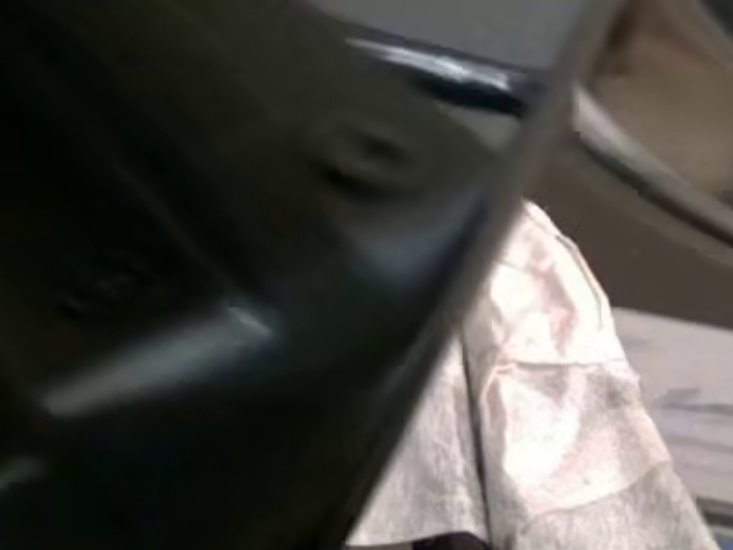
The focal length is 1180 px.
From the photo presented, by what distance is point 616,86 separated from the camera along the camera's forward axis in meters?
0.500

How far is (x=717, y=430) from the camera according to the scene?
577 mm

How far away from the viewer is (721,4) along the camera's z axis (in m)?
0.486

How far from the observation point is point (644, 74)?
49.7 cm

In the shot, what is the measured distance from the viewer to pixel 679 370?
562 mm
